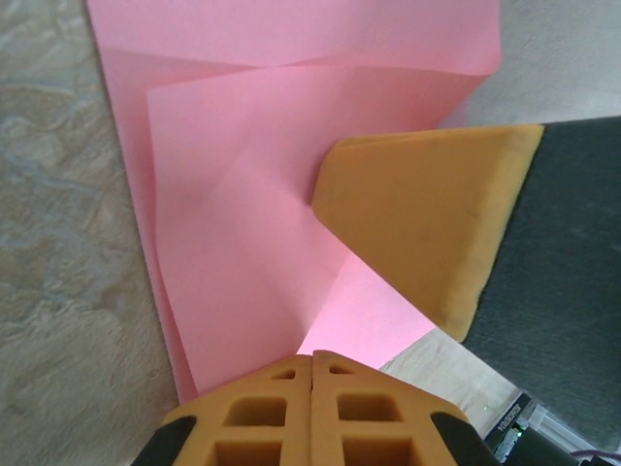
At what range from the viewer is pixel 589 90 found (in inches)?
7.11

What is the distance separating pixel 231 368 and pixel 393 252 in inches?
1.83

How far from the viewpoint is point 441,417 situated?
2.41 inches

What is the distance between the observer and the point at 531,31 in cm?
12.1

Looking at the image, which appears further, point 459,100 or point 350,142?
point 459,100

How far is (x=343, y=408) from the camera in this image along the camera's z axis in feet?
0.237

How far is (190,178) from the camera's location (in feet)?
0.210

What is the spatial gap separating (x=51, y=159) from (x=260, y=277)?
45 millimetres

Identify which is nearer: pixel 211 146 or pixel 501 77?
pixel 211 146

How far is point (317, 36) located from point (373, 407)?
0.071 meters

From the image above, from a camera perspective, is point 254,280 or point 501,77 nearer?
point 254,280

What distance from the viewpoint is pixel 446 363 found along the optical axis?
0.641ft

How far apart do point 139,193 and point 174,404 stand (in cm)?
4.9

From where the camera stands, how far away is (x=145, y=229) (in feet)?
0.204

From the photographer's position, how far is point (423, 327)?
0.502ft

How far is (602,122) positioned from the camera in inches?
2.11

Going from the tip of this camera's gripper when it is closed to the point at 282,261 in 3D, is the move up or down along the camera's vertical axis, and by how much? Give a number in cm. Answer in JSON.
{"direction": "up", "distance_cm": 2.7}

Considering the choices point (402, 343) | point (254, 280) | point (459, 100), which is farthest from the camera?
point (402, 343)

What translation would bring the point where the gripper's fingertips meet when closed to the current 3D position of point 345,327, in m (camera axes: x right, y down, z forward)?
(0.011, -0.005, 0.022)

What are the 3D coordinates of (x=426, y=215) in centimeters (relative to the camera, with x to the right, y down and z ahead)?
(2.0, -0.3, 6.3)

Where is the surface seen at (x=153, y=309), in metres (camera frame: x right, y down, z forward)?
(-0.028, 0.014, 0.069)

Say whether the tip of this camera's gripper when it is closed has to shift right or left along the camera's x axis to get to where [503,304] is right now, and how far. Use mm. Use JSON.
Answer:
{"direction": "right", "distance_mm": 30}

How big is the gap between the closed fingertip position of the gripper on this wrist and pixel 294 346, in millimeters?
8

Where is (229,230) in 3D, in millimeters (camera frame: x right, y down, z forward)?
(-15, 0, 73)

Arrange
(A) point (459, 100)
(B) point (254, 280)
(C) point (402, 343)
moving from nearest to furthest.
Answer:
(B) point (254, 280) → (A) point (459, 100) → (C) point (402, 343)

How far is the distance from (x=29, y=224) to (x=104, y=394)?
0.036 metres

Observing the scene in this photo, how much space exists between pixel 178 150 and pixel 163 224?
0.042 feet
